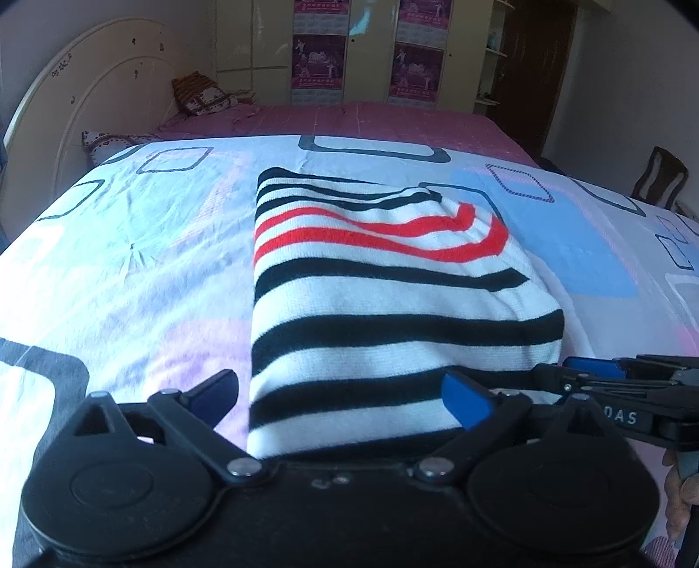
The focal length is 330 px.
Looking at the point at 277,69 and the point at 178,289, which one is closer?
the point at 178,289

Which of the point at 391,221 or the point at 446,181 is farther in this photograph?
the point at 446,181

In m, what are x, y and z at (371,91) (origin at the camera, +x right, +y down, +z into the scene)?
(0.223, -1.562, 2.137)

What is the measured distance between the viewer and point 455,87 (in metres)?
2.095

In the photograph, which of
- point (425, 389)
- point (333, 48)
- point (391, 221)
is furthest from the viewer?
point (333, 48)

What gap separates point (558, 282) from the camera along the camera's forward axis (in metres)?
0.295

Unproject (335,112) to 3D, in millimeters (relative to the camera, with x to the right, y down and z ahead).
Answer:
(-39, -997, 1577)

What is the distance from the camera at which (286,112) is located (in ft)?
5.260

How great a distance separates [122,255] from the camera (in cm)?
26.9

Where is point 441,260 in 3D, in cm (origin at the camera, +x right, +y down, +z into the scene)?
(6.9, -2.4, 21.7)

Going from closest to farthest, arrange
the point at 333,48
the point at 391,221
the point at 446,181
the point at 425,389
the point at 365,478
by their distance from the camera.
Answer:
the point at 365,478, the point at 425,389, the point at 391,221, the point at 446,181, the point at 333,48

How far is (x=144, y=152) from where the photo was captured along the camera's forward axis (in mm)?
486

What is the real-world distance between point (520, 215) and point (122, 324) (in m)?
0.474

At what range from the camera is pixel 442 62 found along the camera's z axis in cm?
194.2

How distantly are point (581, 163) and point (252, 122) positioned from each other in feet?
9.699

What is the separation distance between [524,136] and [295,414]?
12.177 feet

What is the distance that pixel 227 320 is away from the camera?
22.4 centimetres

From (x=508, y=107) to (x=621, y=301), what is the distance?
3.219 meters

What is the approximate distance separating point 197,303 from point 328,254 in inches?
4.38

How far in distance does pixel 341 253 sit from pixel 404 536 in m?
0.176

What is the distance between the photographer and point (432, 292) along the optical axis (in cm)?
18.8

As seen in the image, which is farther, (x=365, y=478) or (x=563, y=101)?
(x=563, y=101)

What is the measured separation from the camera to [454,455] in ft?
0.206
